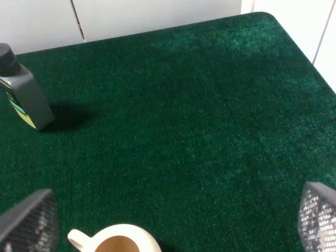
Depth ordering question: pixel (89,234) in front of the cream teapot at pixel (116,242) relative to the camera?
no

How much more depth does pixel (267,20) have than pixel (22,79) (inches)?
8.5 inches

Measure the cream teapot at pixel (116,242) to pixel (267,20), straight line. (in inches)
20.9 inches

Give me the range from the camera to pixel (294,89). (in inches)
20.5 inches

